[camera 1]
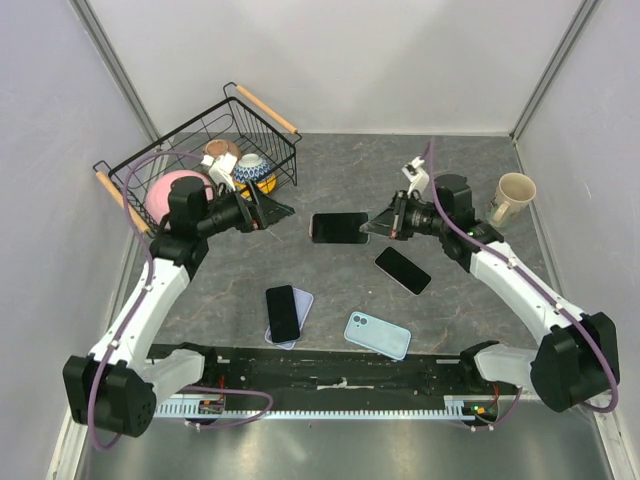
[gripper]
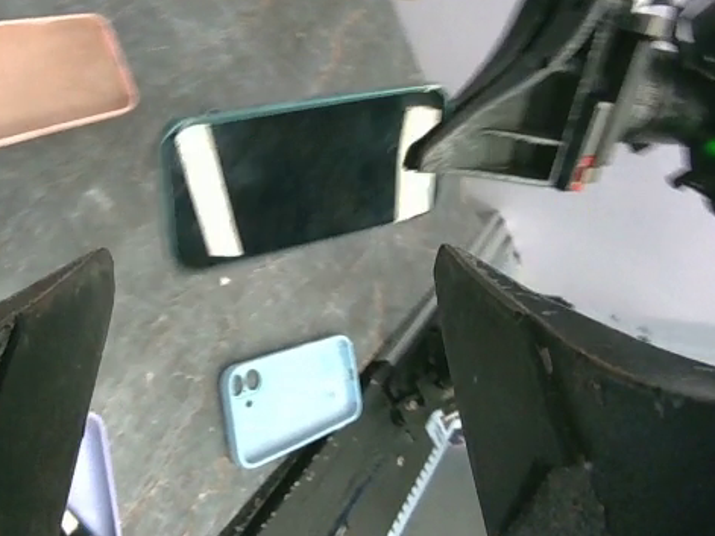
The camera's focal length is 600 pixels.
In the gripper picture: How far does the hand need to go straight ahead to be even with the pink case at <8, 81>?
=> 21.3 centimeters.
